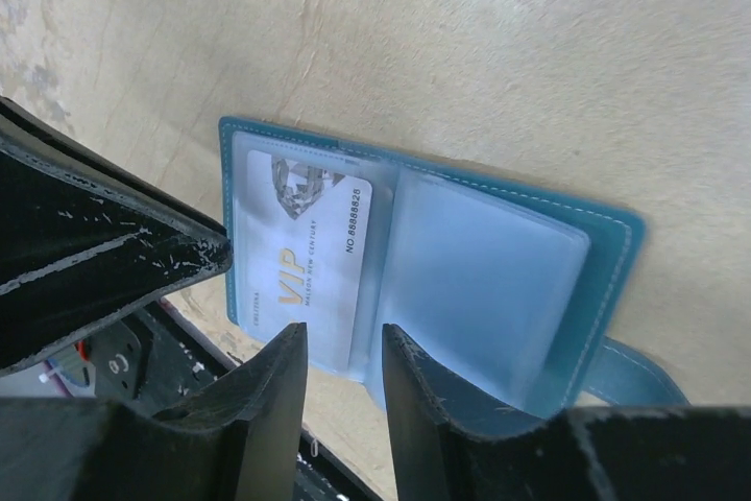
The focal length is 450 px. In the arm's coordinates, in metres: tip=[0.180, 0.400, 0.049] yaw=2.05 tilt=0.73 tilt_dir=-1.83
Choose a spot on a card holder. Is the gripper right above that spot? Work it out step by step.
Card holder: pixel (384, 237)
Going straight down, the gripper lands at: (384, 305)
Offset right in the image ≈ -0.001 m
Offset up in the image ≈ 0.026 m
Image right, in the arm's axes = (cos(yaw), sin(yaw)) = (cos(2.05), sin(2.05)) = (-0.461, 0.887)
Image up, in the arm's axes = (-sin(yaw), cos(yaw)) = (-0.887, -0.461)
Move = offset right * image right + offset up * image up = -0.001 * (-0.461, 0.887) + 0.026 * (-0.887, -0.461) = (-0.023, -0.013) m
Goal = tip + move = (0.180, 0.400) + (-0.023, -0.013) = (0.157, 0.387) m
Distance to move = sqrt((-0.023)^2 + (-0.013)^2) = 0.026 m
Lined up (within 0.02 m)? 0.026 >= 0.02, so no
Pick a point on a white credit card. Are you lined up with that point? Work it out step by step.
White credit card: pixel (301, 204)
Going straight down, the gripper lands at: (384, 305)
Offset right in the image ≈ -0.035 m
Offset up in the image ≈ 0.035 m
Image right, in the arm's axes = (cos(yaw), sin(yaw)) = (cos(2.05), sin(2.05)) = (-0.461, 0.887)
Image up, in the arm's axes = (-sin(yaw), cos(yaw)) = (-0.887, -0.461)
Move = offset right * image right + offset up * image up = -0.035 * (-0.461, 0.887) + 0.035 * (-0.887, -0.461) = (-0.015, -0.047) m
Goal = tip + move = (0.180, 0.400) + (-0.015, -0.047) = (0.165, 0.353) m
Distance to move = sqrt((-0.015)^2 + (-0.047)^2) = 0.049 m
Lined up (within 0.02 m)? 0.049 >= 0.02, so no
